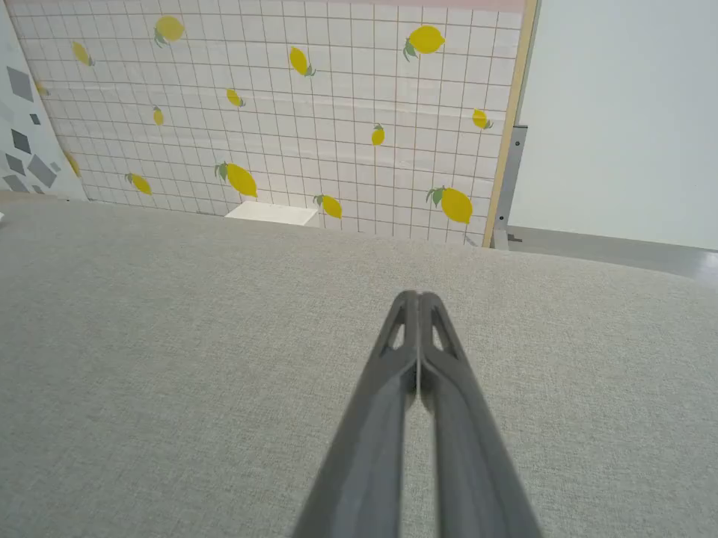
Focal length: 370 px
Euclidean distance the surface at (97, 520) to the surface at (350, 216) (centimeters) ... 86.4
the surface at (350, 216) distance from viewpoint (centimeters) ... 101.5
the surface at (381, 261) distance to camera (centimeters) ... 40.1
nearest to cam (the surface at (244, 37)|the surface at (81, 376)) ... surface at (81, 376)
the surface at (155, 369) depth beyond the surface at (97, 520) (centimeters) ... 7.8
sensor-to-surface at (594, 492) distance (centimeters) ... 19.6
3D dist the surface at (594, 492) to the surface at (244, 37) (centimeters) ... 99.0
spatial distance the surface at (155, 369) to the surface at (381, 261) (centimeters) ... 22.3
